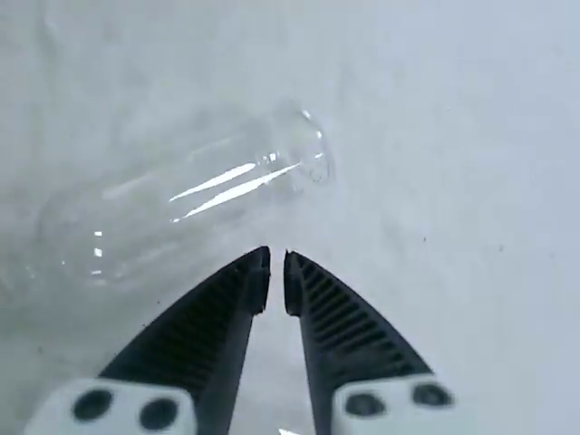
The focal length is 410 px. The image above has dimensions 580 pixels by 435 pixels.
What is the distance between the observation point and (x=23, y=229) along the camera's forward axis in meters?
0.155

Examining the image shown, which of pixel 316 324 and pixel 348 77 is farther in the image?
pixel 348 77

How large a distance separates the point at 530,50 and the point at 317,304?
0.247 m

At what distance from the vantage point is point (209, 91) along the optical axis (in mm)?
192

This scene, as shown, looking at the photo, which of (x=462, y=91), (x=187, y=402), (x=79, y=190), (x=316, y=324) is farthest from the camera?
(x=462, y=91)

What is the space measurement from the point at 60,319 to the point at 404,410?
13.1 centimetres

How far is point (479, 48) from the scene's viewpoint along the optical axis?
9.87 inches

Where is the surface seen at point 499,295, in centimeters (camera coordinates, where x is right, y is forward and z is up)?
(10.0, 20.4, -3.9)

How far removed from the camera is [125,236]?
0.537 ft

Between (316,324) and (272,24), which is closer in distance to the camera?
(316,324)

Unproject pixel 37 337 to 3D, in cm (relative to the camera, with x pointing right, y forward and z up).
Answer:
(-9.4, 14.7, -4.3)

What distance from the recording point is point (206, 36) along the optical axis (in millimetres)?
200

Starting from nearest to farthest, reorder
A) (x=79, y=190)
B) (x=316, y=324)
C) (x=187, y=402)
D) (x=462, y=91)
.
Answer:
(x=187, y=402)
(x=316, y=324)
(x=79, y=190)
(x=462, y=91)

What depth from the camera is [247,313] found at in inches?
4.54

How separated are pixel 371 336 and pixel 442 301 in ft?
0.361

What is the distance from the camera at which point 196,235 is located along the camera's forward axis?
0.563ft

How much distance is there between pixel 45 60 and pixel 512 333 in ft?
0.814

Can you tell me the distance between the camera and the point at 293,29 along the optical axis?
0.216 meters

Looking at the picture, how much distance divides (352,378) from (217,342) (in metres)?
0.033

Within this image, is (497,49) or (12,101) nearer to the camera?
(12,101)

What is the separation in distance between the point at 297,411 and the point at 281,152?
0.113 meters

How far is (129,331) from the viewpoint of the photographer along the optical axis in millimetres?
155

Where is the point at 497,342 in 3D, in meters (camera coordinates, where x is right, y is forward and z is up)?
(0.096, 0.197, -0.060)
